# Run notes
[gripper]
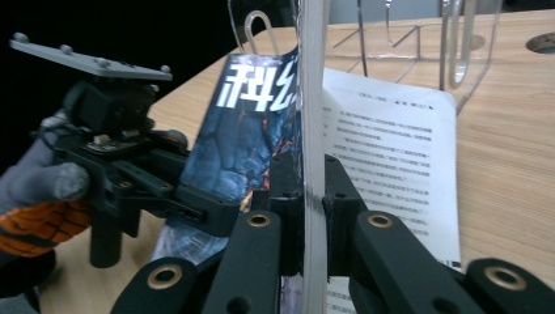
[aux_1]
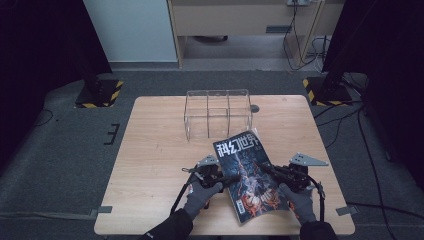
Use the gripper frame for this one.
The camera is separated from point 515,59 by 296 mm.
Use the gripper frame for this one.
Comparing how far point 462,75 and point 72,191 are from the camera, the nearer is point 72,191.
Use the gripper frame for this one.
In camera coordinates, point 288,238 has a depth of 76 mm.
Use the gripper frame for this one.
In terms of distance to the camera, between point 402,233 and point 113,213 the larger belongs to point 113,213.
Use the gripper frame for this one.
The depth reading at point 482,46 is 285 mm.
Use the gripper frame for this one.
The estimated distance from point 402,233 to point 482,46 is 312 mm.
